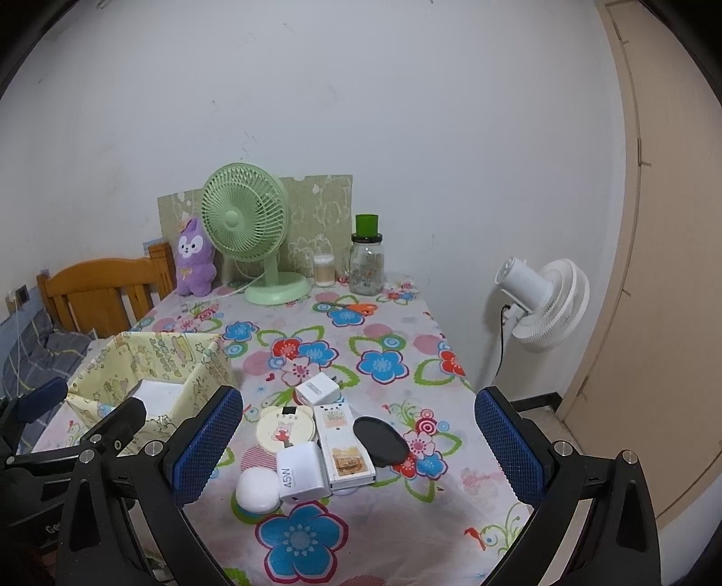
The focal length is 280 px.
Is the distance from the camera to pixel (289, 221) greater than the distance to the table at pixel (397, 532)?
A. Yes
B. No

A.

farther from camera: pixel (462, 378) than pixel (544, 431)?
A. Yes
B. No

B.

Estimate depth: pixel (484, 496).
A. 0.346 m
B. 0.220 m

B.

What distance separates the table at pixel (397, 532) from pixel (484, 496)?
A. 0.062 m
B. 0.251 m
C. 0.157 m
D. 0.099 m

D.

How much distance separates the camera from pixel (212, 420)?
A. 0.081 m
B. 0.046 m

A.

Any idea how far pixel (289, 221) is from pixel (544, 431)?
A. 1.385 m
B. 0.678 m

A.

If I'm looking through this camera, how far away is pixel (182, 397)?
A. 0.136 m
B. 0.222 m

B.

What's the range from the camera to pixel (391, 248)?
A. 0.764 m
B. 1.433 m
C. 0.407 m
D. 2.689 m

A.

